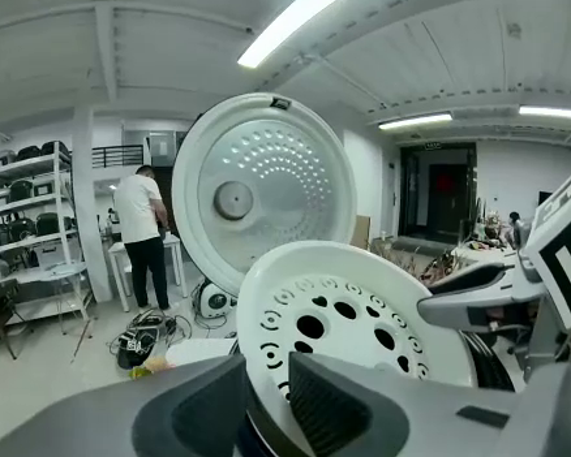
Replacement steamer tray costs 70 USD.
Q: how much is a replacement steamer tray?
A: 70 USD
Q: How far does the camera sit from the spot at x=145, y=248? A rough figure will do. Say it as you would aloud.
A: five feet
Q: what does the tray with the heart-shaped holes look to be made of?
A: It looks like white plastic.
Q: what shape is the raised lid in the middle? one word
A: Round
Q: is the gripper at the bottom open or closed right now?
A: Open, fingers apart
